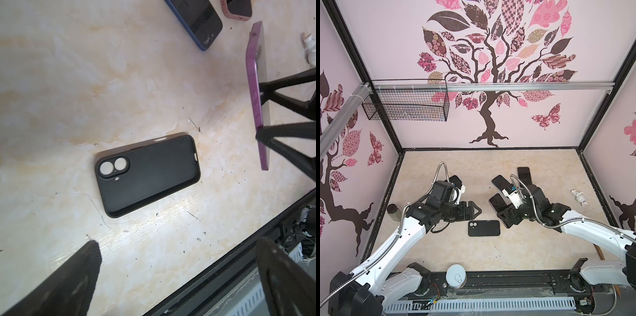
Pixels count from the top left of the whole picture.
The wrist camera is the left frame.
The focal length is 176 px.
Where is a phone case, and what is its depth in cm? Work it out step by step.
Location: (147, 174)
Edge pixels: (98, 187), (198, 161)
Apparent span = sqrt((198 - 98)**2 + (187 - 161)**2) = 103 px
Physical span ~ 15.2 cm
Distance from the camera = focal length * physical span / apparent span = 176 * 15.2 / 103 = 26.0 cm
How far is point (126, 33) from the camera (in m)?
0.239
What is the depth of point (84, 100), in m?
0.214
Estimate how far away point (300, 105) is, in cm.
21.9
